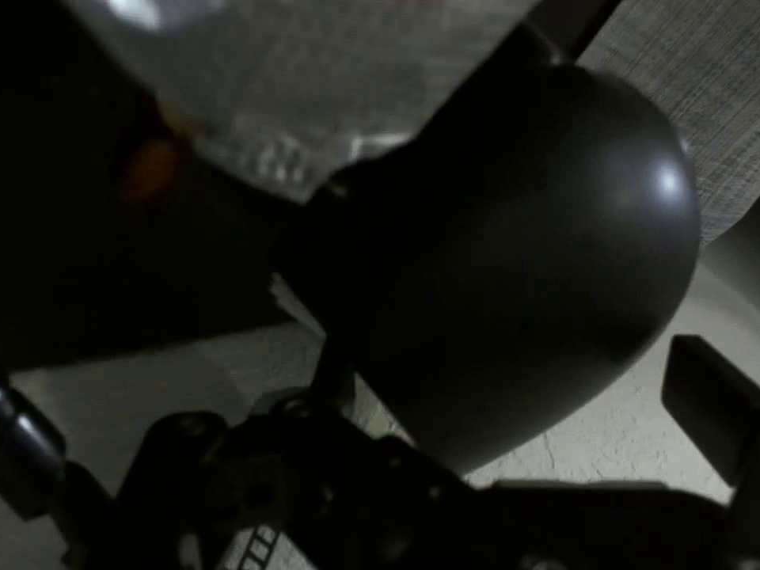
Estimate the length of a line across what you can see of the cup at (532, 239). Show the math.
Real size ~ 9.4 cm
Edge pixels: (348, 365), (679, 139)
Size in pixels = sqrt((679 - 348)**2 + (365 - 139)**2) = 401 px
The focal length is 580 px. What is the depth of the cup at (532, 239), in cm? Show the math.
Depth = focal length * real size / size in pixels = 580 * 9.4 / 401 = 13.6 cm
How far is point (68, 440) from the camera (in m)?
0.184
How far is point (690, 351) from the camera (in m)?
0.146
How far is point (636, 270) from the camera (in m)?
0.134
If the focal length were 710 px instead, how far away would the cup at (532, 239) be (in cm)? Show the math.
Depth = focal length * real size / size in pixels = 710 * 9.4 / 401 = 16.6 cm
